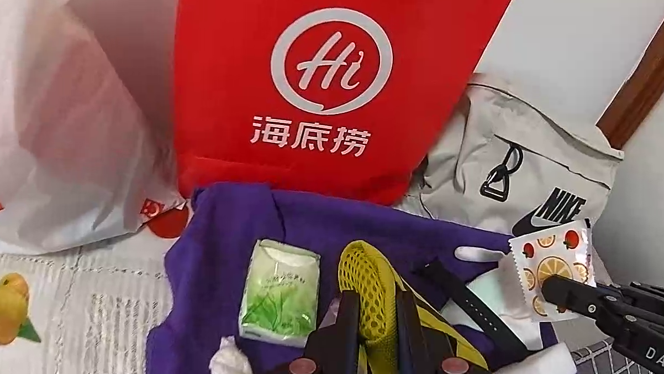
Scanning the photo from its left edge to its right, does the centre come before or after the purple towel at column 207, row 263?
Answer: after
Moving the purple towel at column 207, row 263 away from the photo's centre by pushing: which side is the pusher on, left or right?
Answer: right
